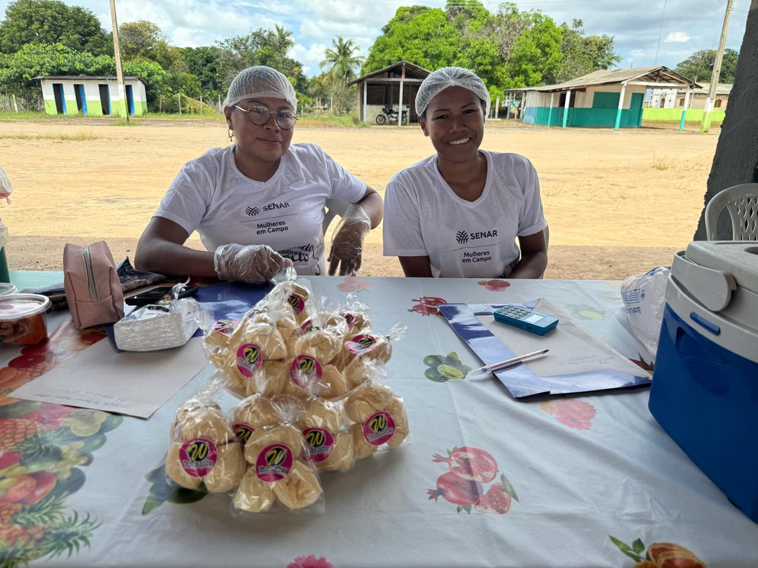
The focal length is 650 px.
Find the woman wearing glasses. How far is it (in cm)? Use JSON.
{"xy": [257, 197], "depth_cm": 153.6}
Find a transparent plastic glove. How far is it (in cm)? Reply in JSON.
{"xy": [249, 262], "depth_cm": 122.8}
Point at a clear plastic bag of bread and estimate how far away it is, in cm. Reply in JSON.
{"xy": [278, 462], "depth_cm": 70.9}
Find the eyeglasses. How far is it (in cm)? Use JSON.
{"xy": [265, 114], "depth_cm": 148.1}
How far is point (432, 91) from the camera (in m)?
1.519
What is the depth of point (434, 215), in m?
1.526
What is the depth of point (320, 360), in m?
0.743
